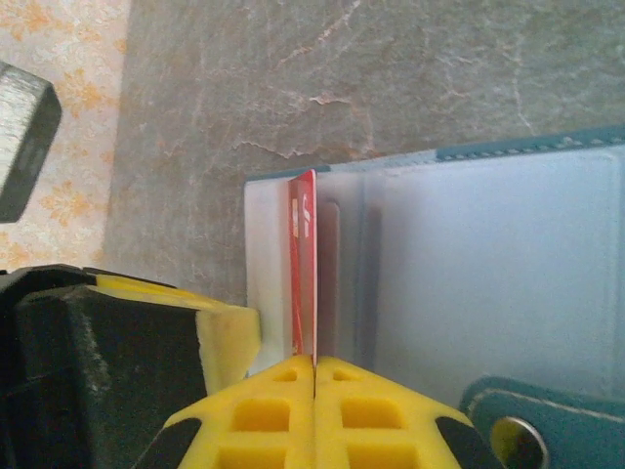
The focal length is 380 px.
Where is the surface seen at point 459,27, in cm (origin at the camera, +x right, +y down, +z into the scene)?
(3.8, -5.5, 10.2)

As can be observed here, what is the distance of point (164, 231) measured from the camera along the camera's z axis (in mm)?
282

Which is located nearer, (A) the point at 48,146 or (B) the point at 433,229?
(B) the point at 433,229

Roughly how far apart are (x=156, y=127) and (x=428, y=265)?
10.90 inches

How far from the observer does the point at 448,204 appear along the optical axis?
0.331 feet

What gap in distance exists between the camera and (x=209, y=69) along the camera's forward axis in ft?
0.76

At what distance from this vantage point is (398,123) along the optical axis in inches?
4.57

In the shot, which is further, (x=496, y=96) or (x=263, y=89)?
(x=263, y=89)

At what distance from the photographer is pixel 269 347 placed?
0.511 ft

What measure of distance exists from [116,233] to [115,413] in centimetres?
34.1

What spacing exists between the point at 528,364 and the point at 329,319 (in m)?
0.06

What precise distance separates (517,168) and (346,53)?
3.05 inches

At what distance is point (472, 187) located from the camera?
9.6cm

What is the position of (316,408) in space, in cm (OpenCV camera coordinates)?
(0.0, 3.1, 6.6)

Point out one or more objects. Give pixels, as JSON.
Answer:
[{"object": "red card", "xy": [305, 259]}]

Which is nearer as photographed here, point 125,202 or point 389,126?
point 389,126

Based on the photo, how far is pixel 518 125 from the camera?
0.09 metres

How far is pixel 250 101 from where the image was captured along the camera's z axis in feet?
0.62
